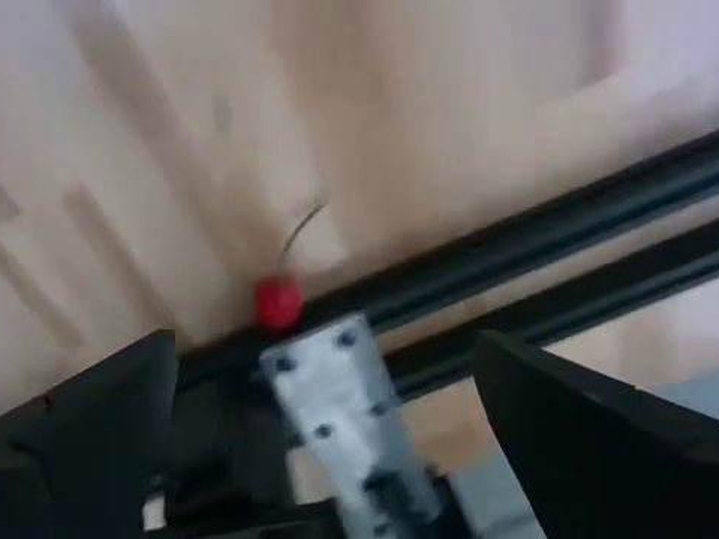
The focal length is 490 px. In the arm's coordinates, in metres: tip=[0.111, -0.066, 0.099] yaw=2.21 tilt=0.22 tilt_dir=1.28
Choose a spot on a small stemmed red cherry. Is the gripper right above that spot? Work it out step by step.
Small stemmed red cherry: at (276, 301)
Where the gripper would land: (282, 175)
Gap right in the image ≈ -0.005 m
Gap up in the image ≈ -0.054 m
Image right, in the arm's axes = (cos(yaw), sin(yaw)) = (cos(2.21), sin(2.21)) = (-0.597, 0.803)
Image up, in the arm's axes = (-sin(yaw), cos(yaw)) = (-0.803, -0.597)
Move = gap right × image right + gap up × image up = -0.005 × (-0.597, 0.803) + (-0.054) × (-0.803, -0.597) = (0.046, 0.028) m
Target = tip + move = (0.111, -0.066) + (0.046, 0.028) = (0.157, -0.038) m
Distance to move = √(0.046² + 0.028²) = 0.054 m
Lined up (within 0.02 m)? 0.054 ≥ 0.02, so no
